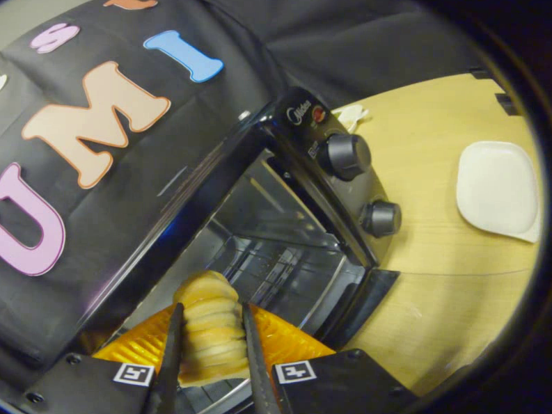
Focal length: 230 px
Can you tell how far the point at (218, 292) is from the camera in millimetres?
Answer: 125 mm
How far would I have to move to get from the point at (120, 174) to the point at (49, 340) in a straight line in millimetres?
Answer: 674 mm
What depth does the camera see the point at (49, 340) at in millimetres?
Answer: 305 mm
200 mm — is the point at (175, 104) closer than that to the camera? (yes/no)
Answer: no
